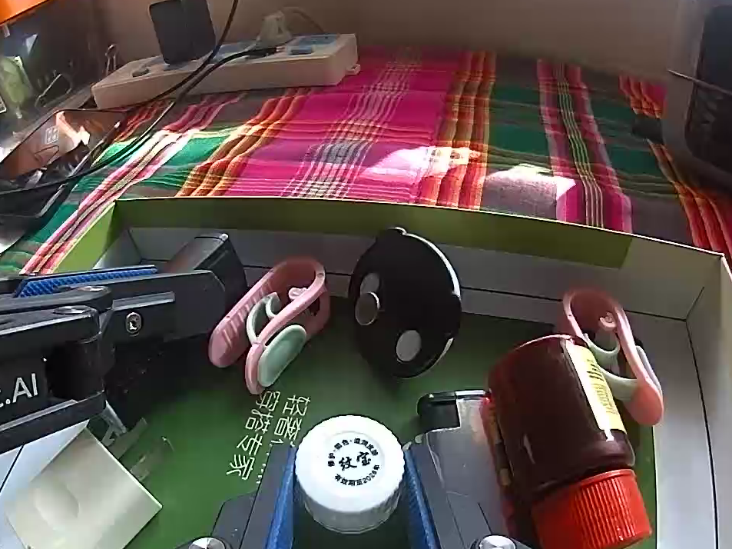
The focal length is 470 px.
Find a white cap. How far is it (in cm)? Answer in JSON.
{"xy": [349, 460], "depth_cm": 11.2}
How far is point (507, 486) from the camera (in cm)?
11.4
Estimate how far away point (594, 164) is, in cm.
22.8
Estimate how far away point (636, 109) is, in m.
0.280
